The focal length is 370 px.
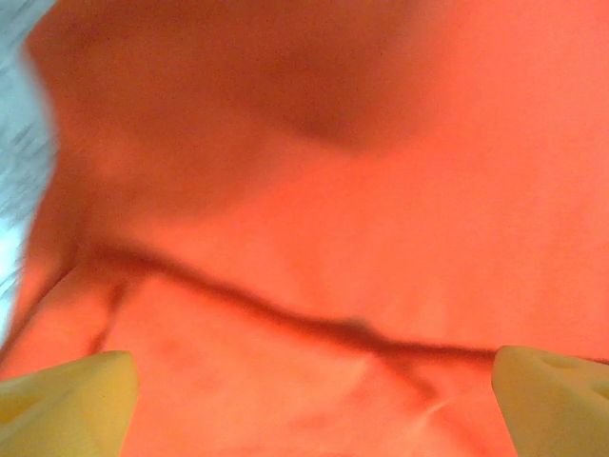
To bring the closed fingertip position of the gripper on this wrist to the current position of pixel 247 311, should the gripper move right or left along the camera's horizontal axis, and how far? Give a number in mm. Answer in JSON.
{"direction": "left", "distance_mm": 28}

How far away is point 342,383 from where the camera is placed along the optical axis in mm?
188

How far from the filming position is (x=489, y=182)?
18.9cm

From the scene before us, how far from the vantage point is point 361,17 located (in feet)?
0.482

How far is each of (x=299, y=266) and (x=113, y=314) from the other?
7.6cm

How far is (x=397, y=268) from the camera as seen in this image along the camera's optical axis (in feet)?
0.598

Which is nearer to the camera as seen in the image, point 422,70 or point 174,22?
point 174,22

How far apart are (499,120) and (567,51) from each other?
0.171 ft

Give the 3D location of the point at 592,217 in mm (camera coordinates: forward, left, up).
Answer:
(223, -173, 7)

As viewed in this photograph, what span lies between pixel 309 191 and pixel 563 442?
4.51 inches

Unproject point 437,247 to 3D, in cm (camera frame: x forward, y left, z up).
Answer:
(18.8, -6.6, -0.9)

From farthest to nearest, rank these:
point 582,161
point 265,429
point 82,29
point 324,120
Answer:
point 582,161, point 265,429, point 324,120, point 82,29

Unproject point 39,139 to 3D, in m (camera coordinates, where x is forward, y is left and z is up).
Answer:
(0.121, 0.089, 0.030)

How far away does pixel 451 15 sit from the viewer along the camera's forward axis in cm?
16.0

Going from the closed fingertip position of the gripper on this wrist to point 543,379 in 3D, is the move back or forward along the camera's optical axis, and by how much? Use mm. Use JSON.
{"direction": "back", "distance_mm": 19}

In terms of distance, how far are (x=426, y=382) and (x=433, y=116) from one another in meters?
0.143

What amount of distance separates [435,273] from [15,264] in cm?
18.0

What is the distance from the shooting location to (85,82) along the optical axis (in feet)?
0.399

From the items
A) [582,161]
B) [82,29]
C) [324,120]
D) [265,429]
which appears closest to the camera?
[82,29]

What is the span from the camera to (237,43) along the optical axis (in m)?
0.134

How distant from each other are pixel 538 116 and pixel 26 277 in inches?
9.40

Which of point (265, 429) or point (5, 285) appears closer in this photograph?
point (5, 285)

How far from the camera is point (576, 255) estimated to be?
226 mm

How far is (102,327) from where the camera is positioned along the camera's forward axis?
14.2 cm

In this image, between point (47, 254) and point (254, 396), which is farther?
point (254, 396)

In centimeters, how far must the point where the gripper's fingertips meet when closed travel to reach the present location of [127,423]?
4.9

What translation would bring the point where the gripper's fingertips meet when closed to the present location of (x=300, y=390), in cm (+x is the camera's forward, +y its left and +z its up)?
(8.7, 0.5, -4.5)
